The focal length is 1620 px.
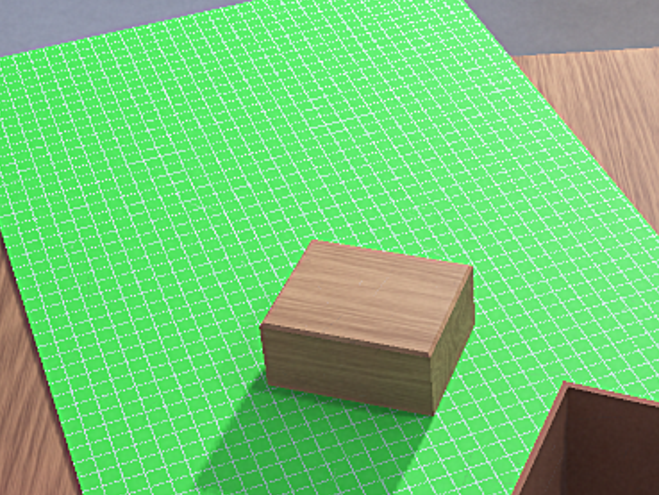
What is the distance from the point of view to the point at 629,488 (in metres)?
0.54

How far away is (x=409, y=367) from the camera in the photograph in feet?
2.04

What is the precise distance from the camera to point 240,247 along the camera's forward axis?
732 mm

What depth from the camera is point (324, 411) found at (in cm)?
64.5

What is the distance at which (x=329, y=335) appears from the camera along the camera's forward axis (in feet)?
2.06

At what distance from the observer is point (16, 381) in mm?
678

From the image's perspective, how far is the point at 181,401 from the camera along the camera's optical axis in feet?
2.16

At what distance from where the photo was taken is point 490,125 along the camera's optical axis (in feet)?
2.60

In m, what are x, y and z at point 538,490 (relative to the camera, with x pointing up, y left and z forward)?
(-0.077, -0.066, 0.508)

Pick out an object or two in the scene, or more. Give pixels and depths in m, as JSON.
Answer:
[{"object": "block", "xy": [370, 326], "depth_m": 0.631}]
